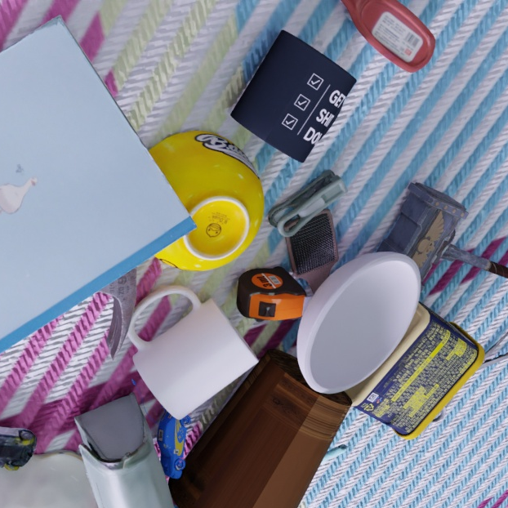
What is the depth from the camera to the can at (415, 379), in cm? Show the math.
Edges: (457, 325), (378, 420)
True size across the view ≈ 13.4 cm
Size in pixels = √((457 − 378)² + (420 − 325)²) = 124 px
Focal length ≈ 750 px
Distance from the camera = focal length × true size ÷ size in pixels = 750 × 13.4 ÷ 124 = 81.0 cm
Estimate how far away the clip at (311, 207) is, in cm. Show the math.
Edges: (276, 229), (340, 176)
True size across the view ≈ 7.5 cm
Size in pixels = √((340 − 276)² + (229 − 176)²) = 83 px
Distance from the camera = focal length × true size ÷ size in pixels = 750 × 7.5 ÷ 83 = 67.8 cm
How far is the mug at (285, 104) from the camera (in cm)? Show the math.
Edges: (321, 53), (266, 143)
True size across the view ≈ 8.6 cm
Size in pixels = √((321 − 266)² + (143 − 53)²) = 105 px
Distance from the camera = focal length × true size ÷ size in pixels = 750 × 8.6 ÷ 105 = 61.4 cm
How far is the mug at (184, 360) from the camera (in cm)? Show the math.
Edges: (147, 295), (219, 392)
True size across the view ≈ 11.1 cm
Size in pixels = √((219 − 147)² + (392 − 295)²) = 121 px
Distance from the camera = focal length × true size ÷ size in pixels = 750 × 11.1 ÷ 121 = 68.8 cm
